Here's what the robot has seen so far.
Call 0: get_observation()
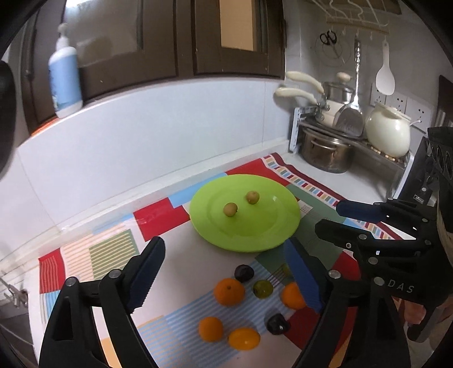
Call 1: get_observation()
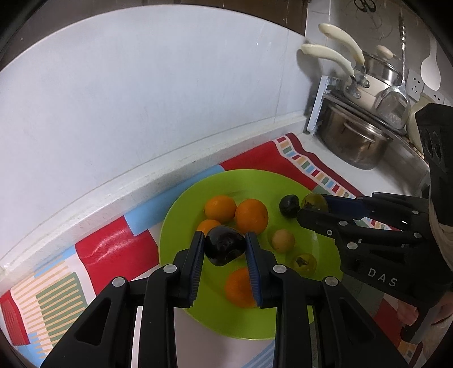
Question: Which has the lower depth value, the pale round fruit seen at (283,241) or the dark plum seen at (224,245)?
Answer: the dark plum

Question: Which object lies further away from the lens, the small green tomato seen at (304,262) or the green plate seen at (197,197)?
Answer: the green plate

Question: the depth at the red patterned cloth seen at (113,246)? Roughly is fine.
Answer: 17 cm

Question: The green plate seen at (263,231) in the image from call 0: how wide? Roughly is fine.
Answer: 22 cm

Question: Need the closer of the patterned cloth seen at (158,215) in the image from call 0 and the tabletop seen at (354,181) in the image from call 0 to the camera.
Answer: the patterned cloth

